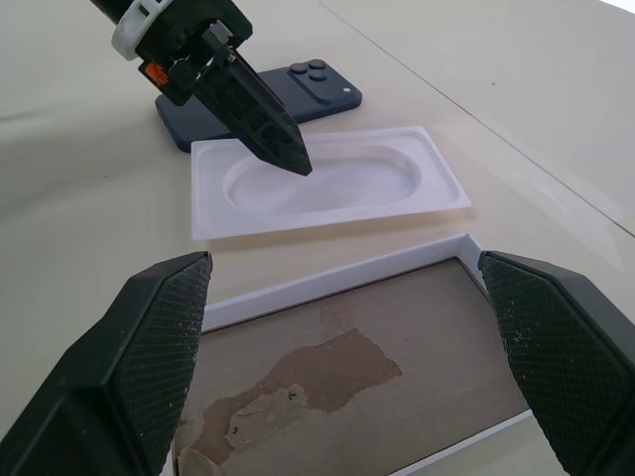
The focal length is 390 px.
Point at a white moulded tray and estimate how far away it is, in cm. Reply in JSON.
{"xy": [371, 174], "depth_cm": 27.8}
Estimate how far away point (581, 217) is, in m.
0.258
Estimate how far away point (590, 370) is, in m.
0.062
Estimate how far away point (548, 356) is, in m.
0.073
